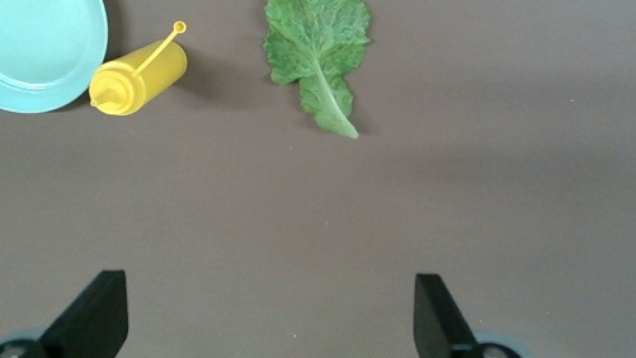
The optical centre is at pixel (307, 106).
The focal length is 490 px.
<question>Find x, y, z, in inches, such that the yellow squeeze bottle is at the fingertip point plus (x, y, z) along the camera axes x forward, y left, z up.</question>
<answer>(9.3, 5.3, 3.1)</answer>
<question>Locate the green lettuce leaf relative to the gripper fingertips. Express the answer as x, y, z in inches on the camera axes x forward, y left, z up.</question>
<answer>(13.9, -0.8, 5.1)</answer>
